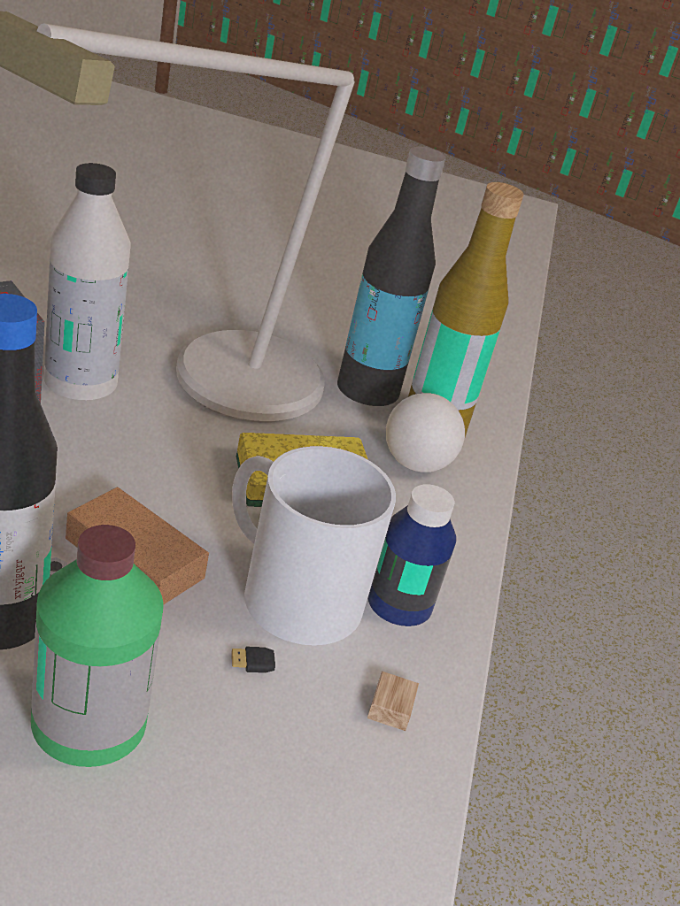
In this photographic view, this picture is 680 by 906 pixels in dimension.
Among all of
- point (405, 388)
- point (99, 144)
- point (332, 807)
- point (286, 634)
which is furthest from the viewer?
point (99, 144)

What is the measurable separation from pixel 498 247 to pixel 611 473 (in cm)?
158.9

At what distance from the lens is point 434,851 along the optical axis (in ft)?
2.111

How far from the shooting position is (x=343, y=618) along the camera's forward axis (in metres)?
0.752

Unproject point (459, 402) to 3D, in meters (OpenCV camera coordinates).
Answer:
(0.103, -0.044, 0.957)

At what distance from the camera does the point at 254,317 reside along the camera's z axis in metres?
1.104

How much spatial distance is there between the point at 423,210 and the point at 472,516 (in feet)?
0.843

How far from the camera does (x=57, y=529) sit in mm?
800

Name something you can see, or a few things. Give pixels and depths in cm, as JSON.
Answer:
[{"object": "box", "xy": [152, 541], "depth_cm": 77.1}]

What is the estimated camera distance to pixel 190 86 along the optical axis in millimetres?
3841

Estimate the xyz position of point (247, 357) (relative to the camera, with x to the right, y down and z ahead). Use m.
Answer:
(-0.084, -0.087, 1.006)

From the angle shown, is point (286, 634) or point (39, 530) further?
point (286, 634)

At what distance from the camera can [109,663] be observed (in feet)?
1.951

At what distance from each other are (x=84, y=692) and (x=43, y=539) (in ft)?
0.356

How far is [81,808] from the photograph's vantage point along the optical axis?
0.621 meters

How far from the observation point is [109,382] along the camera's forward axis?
3.081ft

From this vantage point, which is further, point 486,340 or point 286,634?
point 486,340

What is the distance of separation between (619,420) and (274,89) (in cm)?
206.7
